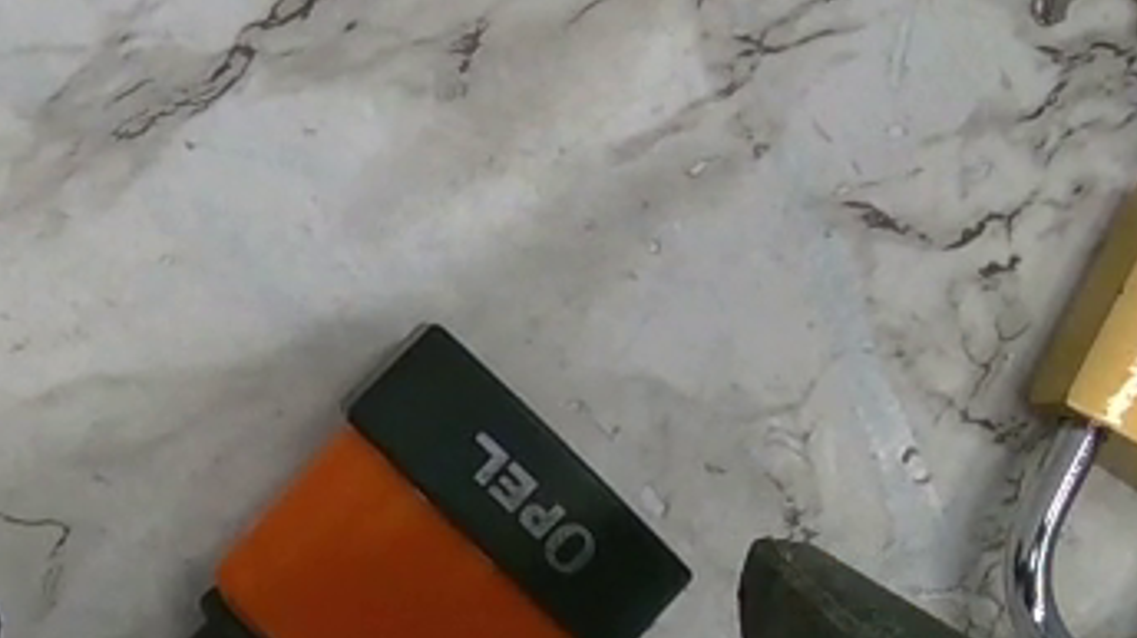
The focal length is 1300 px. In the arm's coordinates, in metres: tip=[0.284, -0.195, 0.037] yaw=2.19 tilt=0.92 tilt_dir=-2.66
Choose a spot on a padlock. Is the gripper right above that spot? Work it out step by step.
Padlock: at (447, 566)
Spot straight below the gripper: (358, 569)
Gap right in the image ~ 0.010 m
Gap up in the image ~ 0.000 m
Image right, in the arm's axes = (cos(yaw), sin(yaw)) = (cos(2.19), sin(2.19)) = (-0.580, 0.814)
Image up, in the arm's axes = (-sin(yaw), cos(yaw)) = (-0.814, -0.580)
Move = gap right * image right + gap up * image up = 0.010 * (-0.580, 0.814) + 0.000 * (-0.814, -0.580) = (-0.006, 0.008) m
Target = tip + move = (0.284, -0.195) + (-0.006, 0.008) = (0.278, -0.187) m
Distance to move = sqrt((-0.006)**2 + 0.008**2) = 0.010 m
Lined up (within 0.02 m)? 0.010 < 0.02, so yes
